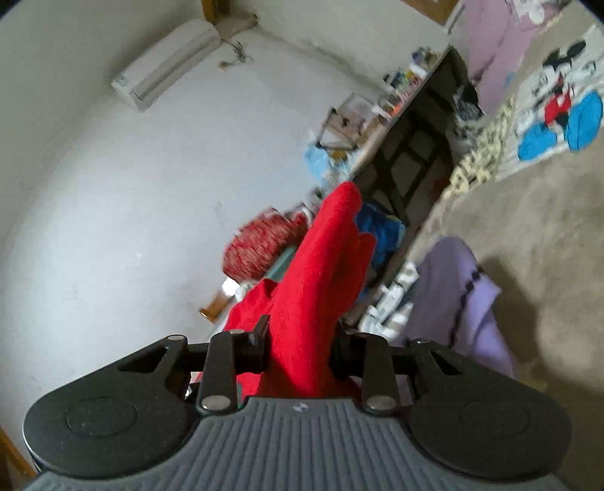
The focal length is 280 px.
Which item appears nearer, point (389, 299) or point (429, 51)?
point (389, 299)

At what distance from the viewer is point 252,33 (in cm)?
162.5

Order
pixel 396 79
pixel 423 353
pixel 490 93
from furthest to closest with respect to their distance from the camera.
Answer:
pixel 396 79, pixel 490 93, pixel 423 353

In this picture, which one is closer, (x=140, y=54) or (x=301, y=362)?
(x=301, y=362)

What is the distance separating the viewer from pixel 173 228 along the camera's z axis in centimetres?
142.7

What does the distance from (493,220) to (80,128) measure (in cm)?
229.5

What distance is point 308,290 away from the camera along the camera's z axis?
9.8 cm

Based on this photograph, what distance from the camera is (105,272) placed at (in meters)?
1.35

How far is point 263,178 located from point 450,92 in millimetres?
1192

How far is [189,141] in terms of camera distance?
4.917 ft

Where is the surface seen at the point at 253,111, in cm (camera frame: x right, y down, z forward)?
(-27.3, -86.8, 153.6)

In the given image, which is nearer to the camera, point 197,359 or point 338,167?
point 197,359

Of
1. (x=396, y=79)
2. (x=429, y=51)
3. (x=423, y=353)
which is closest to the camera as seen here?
(x=423, y=353)

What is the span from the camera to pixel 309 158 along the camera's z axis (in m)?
1.43

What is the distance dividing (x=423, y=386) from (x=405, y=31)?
5.610 feet

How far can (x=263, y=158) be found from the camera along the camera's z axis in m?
1.50

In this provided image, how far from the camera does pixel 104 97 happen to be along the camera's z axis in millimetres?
1459

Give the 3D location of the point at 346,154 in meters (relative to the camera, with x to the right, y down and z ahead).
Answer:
(0.249, -0.516, 1.373)

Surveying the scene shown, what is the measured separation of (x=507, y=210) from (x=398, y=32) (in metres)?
1.50

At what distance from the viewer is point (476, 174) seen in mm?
409

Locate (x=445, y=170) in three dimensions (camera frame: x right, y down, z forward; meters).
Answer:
(0.902, -0.518, 1.499)

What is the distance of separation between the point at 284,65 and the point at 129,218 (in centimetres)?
139.9

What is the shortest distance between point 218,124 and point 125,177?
25.88 inches
